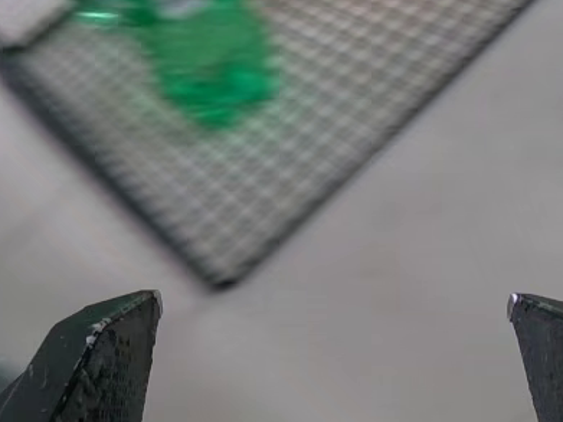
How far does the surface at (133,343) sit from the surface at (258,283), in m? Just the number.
0.150
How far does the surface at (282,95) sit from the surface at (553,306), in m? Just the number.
0.226
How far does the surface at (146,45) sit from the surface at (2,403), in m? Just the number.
0.228
